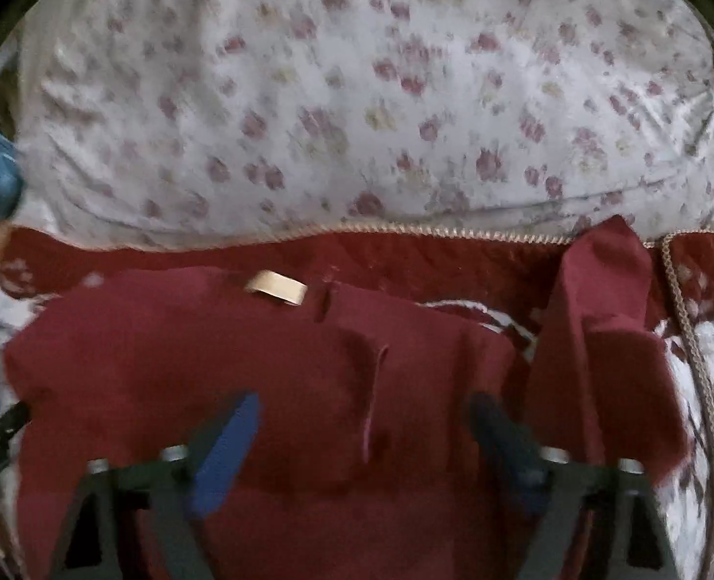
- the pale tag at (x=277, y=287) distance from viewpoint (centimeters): 20.7
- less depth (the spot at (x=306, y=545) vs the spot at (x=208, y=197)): spot at (x=306, y=545)
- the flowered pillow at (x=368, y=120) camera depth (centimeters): 23.3
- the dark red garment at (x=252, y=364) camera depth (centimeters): 17.2
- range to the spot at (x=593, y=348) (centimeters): 11.9
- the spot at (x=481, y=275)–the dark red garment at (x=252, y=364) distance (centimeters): 19.0
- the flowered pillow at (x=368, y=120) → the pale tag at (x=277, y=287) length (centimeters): 16.3
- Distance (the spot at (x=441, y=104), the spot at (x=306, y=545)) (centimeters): 32.0
